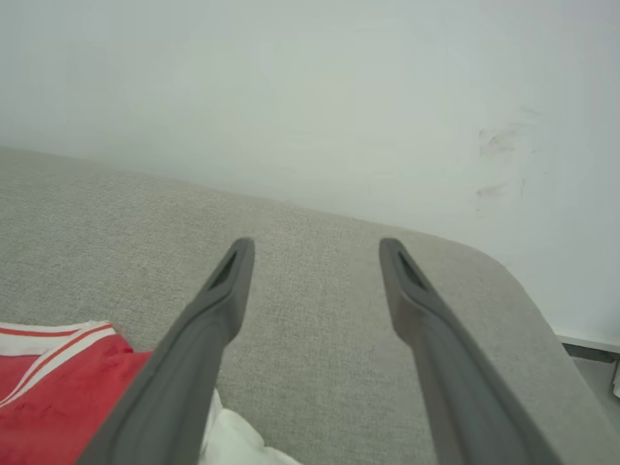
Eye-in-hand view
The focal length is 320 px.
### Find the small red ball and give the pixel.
I'd need a view that shows the small red ball, and this one doesn't.

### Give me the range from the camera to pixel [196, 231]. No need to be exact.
33cm

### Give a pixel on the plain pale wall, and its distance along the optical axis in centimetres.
[314, 97], 51cm

